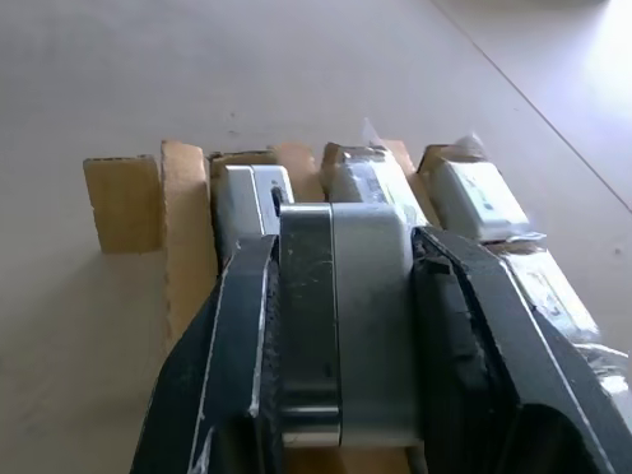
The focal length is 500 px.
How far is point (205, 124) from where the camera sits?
24.8 centimetres

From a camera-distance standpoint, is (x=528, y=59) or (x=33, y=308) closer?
(x=33, y=308)

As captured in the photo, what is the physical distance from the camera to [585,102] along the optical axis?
33.8cm

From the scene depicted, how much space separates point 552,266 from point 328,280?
0.402 ft

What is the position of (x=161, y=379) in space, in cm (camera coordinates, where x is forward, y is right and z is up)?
(6.3, -1.9, -1.8)

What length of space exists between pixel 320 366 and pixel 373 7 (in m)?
0.34

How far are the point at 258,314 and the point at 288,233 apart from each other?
2.3cm

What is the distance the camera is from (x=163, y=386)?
62mm

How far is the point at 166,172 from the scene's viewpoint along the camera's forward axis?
17.8 cm

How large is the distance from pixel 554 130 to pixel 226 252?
244mm

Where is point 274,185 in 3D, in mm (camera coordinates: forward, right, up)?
(174, -14, 18)

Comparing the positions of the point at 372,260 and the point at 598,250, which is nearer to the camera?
the point at 372,260

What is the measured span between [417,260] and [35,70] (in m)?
0.24

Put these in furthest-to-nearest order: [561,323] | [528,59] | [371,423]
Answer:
[528,59], [561,323], [371,423]

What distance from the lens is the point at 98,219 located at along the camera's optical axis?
17.6cm

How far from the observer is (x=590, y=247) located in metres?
0.26

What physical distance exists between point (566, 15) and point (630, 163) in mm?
181

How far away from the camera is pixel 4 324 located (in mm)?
171

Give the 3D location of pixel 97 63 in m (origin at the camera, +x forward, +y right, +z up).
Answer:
(0.259, -0.117, 0.093)

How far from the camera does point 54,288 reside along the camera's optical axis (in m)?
0.18

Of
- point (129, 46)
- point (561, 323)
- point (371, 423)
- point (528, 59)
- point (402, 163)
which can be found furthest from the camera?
point (528, 59)

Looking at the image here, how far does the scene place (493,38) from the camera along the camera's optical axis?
36.8cm

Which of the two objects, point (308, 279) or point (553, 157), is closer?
point (308, 279)
